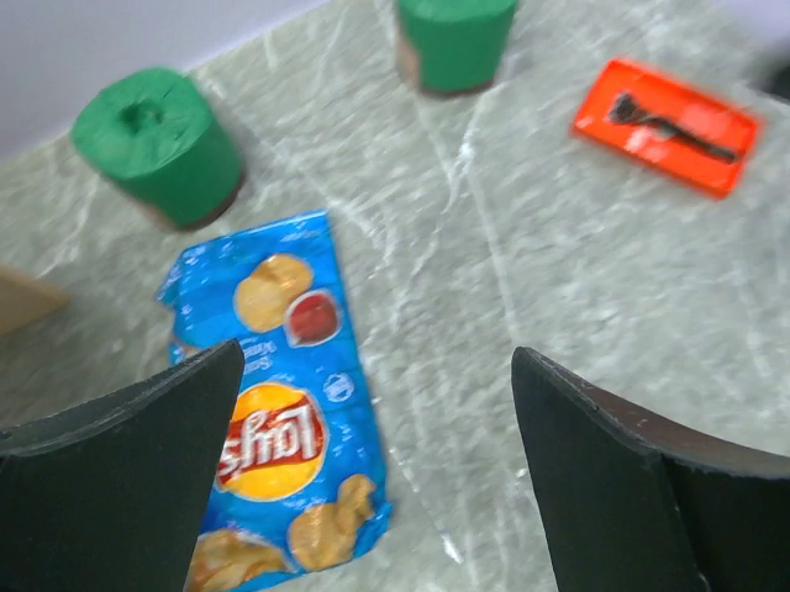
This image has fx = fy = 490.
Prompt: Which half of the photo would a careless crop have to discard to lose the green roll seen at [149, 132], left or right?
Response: left

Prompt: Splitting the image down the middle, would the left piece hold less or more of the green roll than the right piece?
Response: more

